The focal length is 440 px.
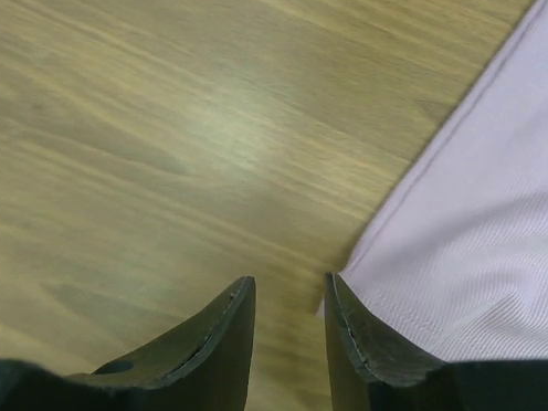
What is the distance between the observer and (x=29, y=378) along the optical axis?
35 millimetres

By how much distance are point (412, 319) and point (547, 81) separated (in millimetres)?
116

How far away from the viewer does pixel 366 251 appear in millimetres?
185

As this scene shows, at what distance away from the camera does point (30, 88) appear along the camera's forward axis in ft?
0.67

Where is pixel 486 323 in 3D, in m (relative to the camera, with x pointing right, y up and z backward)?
(0.090, -0.050, -0.177)

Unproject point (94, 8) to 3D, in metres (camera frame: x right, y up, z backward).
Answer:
(-0.079, 0.087, -0.203)

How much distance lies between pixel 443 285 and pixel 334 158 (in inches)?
2.83

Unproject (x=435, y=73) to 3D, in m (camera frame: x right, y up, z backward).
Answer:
(0.070, 0.057, -0.186)

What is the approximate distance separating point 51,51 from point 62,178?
0.06 m

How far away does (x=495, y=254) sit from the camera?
0.18 m

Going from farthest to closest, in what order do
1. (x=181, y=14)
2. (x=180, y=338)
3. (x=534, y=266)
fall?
(x=181, y=14) > (x=534, y=266) > (x=180, y=338)

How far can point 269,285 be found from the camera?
7.44 inches

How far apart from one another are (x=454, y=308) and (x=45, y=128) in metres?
0.20

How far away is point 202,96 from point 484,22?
126 millimetres

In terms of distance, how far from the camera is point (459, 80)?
0.606 feet

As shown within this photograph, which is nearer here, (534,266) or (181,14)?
(534,266)

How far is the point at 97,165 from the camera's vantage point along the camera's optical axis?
7.86 inches

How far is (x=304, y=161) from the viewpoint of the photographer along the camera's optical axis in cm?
19.0

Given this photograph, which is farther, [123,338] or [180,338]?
[123,338]

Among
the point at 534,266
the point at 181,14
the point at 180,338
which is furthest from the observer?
the point at 181,14

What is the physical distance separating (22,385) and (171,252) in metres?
0.16

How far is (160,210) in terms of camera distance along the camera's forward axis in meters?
0.20

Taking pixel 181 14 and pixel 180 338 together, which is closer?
pixel 180 338
